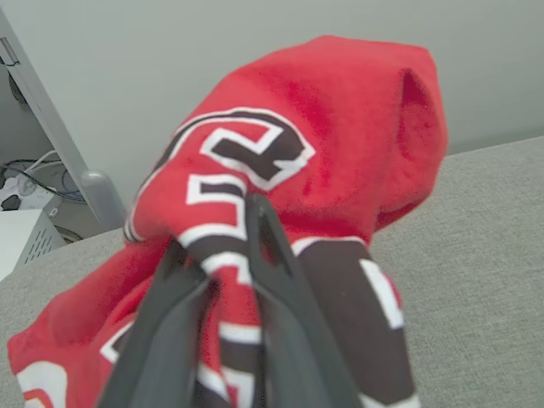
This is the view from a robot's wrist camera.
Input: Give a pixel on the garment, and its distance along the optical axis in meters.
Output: column 288, row 168, 0.108 m
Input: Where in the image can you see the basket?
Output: I can't find the basket in this picture.
